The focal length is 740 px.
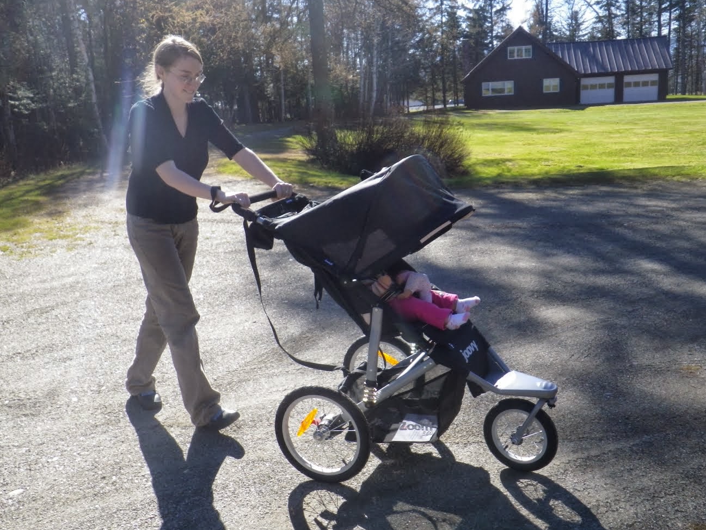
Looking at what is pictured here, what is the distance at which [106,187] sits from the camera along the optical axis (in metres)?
15.1

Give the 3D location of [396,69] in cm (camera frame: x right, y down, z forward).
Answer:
(317, -1431, 5410)

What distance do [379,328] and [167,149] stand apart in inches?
60.8

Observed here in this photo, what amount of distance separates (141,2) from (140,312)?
23.2 meters

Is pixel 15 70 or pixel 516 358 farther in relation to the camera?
pixel 15 70

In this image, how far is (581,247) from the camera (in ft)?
28.4

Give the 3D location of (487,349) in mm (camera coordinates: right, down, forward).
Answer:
(716, 450, 3871)

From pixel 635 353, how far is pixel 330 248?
9.05 ft

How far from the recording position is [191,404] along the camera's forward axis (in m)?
4.45

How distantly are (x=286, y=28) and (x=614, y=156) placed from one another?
1017cm

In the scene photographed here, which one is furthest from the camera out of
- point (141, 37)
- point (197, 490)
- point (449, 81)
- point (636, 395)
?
point (449, 81)

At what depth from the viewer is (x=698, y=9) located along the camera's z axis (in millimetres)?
60219

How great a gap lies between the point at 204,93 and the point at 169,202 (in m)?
37.2

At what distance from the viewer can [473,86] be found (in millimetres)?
60734

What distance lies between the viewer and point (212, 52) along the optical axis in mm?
35054

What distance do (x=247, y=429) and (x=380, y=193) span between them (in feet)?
5.84

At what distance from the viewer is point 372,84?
5110cm

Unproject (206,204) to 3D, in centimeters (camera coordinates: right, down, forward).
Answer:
(-256, -105, 1299)

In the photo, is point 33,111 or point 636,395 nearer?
point 636,395

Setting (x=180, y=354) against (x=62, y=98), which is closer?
(x=180, y=354)

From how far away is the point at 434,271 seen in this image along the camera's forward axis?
799cm

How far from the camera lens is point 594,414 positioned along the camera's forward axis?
4.38m

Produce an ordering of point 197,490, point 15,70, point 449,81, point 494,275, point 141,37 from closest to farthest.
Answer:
point 197,490, point 494,275, point 15,70, point 141,37, point 449,81
